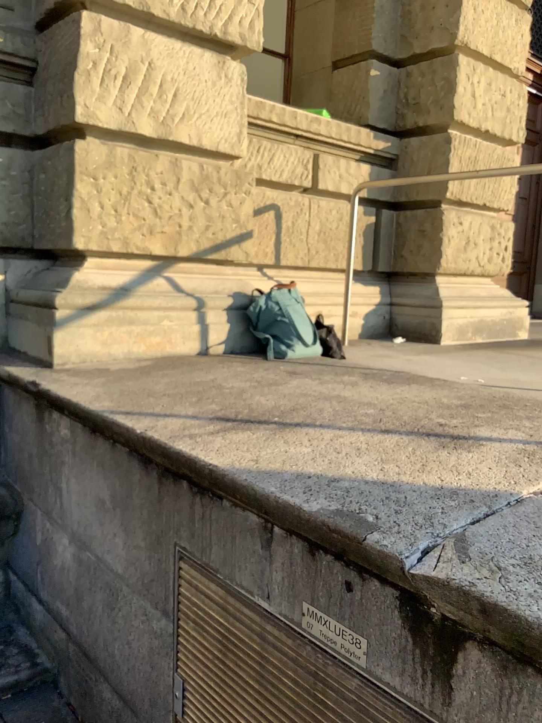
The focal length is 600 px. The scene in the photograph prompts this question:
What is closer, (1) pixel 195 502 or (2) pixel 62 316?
(1) pixel 195 502

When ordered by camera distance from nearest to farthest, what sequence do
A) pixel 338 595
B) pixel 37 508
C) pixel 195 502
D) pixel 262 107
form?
pixel 338 595 → pixel 195 502 → pixel 37 508 → pixel 262 107

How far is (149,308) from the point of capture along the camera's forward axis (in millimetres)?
2670

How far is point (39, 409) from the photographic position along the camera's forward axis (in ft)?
8.11

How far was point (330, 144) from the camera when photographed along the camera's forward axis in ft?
13.2

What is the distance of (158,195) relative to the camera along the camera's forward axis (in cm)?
274

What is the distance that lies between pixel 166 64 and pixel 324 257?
1.76 metres

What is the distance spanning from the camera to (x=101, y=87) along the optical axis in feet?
8.18

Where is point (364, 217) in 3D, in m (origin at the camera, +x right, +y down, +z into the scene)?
(0.67, -0.97, 4.31)

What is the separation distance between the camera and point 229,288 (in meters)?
3.09

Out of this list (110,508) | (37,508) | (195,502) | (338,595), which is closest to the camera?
(338,595)

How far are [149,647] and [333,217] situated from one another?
301cm

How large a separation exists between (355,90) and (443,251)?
52.5 inches

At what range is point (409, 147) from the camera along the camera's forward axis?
14.4 ft

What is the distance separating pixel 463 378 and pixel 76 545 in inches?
65.3

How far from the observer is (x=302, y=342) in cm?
290

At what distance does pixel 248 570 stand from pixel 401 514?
0.55 metres

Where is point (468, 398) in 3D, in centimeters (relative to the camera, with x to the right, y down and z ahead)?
(66, 15, 201)

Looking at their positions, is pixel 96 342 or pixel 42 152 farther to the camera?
pixel 42 152

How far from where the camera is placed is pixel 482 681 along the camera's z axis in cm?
98

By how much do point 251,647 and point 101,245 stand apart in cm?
178

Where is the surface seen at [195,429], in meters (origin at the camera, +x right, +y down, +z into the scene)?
(-0.20, 0.20, 1.59)

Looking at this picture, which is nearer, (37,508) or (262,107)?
(37,508)
